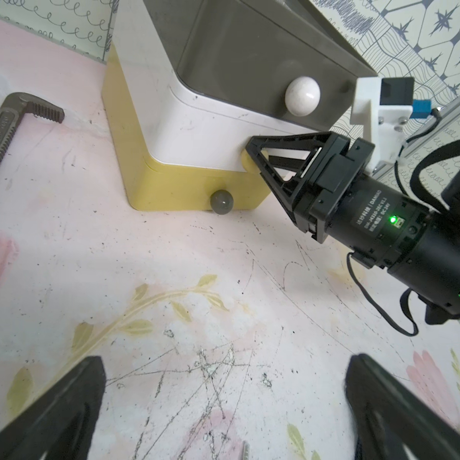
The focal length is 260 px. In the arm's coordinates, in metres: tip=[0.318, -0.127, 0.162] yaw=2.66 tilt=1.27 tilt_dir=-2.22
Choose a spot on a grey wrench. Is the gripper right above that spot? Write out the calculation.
Grey wrench: at (20, 102)
Where the gripper would land: (131, 426)
Offset right in the picture ≈ -0.187 m
Offset up in the picture ≈ 0.245 m
Picture right, in the arm's axes = (cos(yaw), sin(yaw)) = (cos(2.66), sin(2.66)) = (-0.886, 0.463)
Picture up, in the arm's axes = (-sin(yaw), cos(yaw)) = (-0.463, -0.886)
Move = offset right · picture right + offset up · picture up = -0.187 · (-0.886, 0.463) + 0.245 · (-0.463, -0.886) = (0.052, -0.304) m
Target = tip + move = (0.318, -0.127) + (0.052, -0.304) = (0.370, -0.431) m
Length of the move = √(0.052² + (-0.304)²) = 0.308 m
Lined up (within 0.02 m)? 0.308 ≥ 0.02, so no
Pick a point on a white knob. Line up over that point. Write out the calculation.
White knob: at (303, 90)
Where the gripper would land: (131, 426)
Offset right in the picture ≈ 0.045 m
Offset up in the picture ≈ 0.190 m
Picture right, in the arm's axes = (cos(yaw), sin(yaw)) = (cos(2.66), sin(2.66)) = (-0.886, 0.463)
Picture up, in the arm's axes = (-sin(yaw), cos(yaw)) = (-0.463, -0.886)
Move = offset right · picture right + offset up · picture up = 0.045 · (-0.886, 0.463) + 0.190 · (-0.463, -0.886) = (-0.128, -0.148) m
Target = tip + move = (0.318, -0.127) + (-0.128, -0.148) = (0.190, -0.275) m
Length of the move = √((-0.128)² + (-0.148)²) = 0.196 m
Lined up before the move (within 0.02 m)? 0.196 ≥ 0.02, so no
